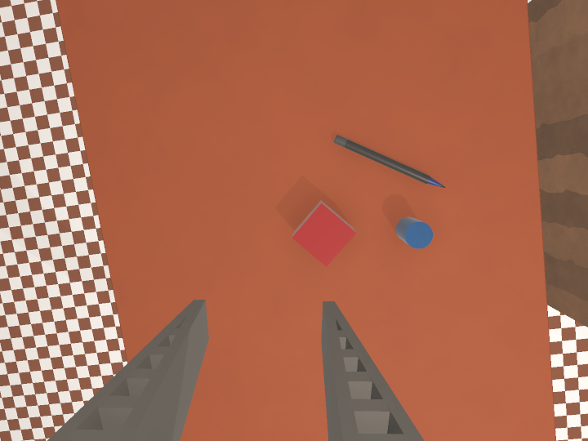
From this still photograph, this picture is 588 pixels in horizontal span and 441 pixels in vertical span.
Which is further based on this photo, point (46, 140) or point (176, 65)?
point (46, 140)

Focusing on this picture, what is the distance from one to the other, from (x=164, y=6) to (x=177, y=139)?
0.519 feet

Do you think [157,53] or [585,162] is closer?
[157,53]

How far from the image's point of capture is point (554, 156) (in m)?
0.96

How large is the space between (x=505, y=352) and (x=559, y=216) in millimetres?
674

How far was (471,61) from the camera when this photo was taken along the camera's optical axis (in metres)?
0.44

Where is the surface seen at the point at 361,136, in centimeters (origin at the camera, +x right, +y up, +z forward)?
(8.3, 10.3, 45.5)

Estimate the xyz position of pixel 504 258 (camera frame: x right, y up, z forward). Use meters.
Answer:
(0.262, -0.047, 0.462)

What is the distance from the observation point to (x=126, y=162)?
47.6 centimetres

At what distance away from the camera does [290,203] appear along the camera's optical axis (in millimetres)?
470

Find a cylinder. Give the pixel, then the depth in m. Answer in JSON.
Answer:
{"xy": [414, 233], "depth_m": 0.417}

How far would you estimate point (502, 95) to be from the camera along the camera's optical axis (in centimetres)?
43.9

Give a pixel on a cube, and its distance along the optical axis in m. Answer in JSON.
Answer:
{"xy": [323, 233], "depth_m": 0.419}

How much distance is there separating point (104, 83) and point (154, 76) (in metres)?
0.07

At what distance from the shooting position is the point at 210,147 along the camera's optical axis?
1.533ft

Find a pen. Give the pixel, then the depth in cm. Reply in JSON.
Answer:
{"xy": [385, 161], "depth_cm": 44.6}

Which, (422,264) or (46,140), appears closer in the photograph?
(422,264)

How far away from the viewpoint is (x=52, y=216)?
117.7cm

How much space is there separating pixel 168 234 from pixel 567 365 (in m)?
1.27

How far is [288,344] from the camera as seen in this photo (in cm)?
49.2
